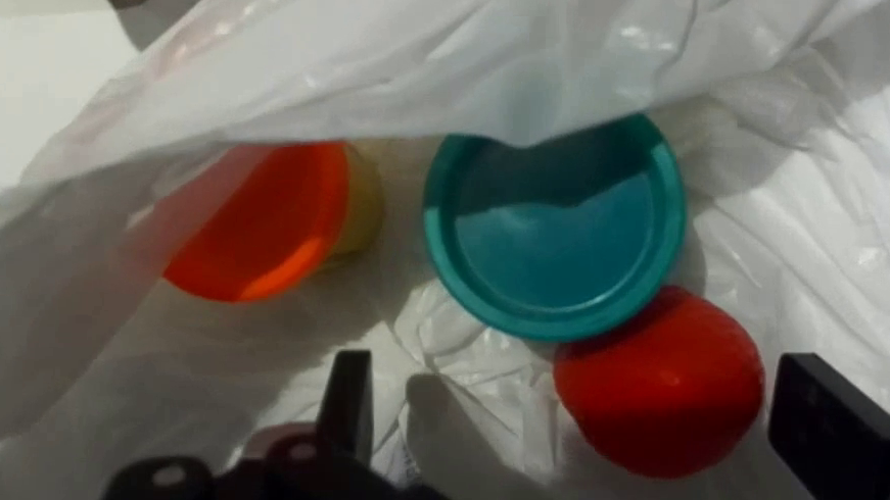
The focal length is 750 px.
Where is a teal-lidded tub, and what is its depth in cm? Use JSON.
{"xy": [554, 239], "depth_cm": 15.0}
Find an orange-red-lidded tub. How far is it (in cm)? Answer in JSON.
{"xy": [268, 229], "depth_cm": 15.9}
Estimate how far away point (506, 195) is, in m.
0.152
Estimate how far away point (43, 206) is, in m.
0.129
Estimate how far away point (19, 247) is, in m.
0.133
